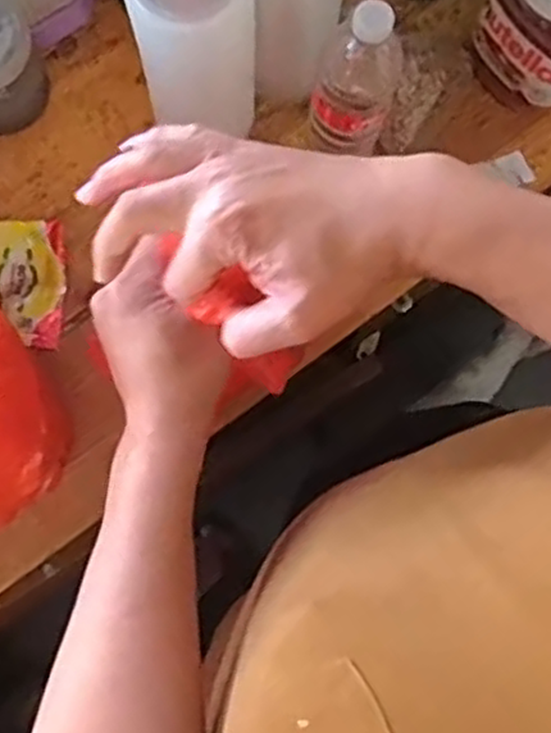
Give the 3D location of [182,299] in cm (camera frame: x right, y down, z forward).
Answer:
(-4.5, -3.3, 37.8)

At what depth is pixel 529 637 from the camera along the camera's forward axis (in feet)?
0.90

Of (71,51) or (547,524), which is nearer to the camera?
(547,524)

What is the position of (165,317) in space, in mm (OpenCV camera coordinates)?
(-60, -27, 424)

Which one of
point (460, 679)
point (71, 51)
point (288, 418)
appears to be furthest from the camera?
point (288, 418)

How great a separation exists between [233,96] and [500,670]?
1.732ft

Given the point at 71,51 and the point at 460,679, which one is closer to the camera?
the point at 460,679

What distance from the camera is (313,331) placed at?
1.166 ft

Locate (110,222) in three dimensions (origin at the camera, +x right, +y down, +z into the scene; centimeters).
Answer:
(-7.9, -6.9, 37.0)

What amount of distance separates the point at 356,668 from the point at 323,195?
19.7 centimetres

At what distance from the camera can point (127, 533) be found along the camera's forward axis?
0.40 meters

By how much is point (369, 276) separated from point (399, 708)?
0.17m

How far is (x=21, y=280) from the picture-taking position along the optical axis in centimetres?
67.9

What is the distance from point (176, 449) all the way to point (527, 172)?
466 mm

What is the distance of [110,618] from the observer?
14.69 inches

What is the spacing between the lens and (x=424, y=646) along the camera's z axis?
29.0cm

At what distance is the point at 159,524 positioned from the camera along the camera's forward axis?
40.5 cm

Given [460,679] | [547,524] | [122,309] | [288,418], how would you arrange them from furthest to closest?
[288,418] > [122,309] > [547,524] > [460,679]

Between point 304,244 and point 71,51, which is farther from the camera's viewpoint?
point 71,51

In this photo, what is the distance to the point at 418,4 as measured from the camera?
0.76m

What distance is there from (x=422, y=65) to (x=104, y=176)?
0.41m

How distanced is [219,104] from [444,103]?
0.20 metres

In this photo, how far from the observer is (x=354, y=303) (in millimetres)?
356
